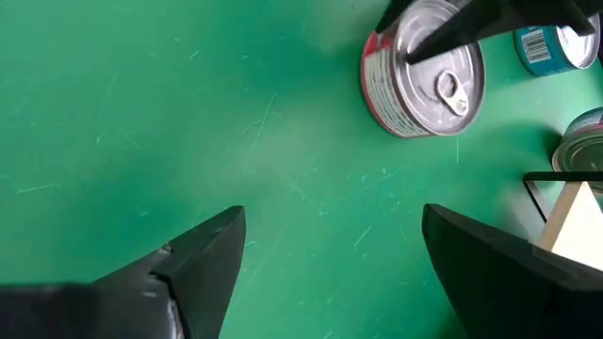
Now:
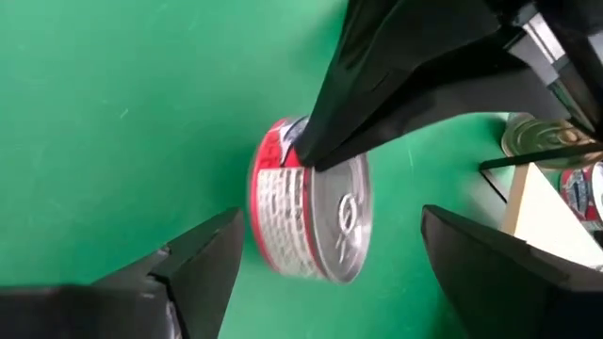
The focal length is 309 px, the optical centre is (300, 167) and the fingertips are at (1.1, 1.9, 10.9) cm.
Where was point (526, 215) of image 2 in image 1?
[566, 236]
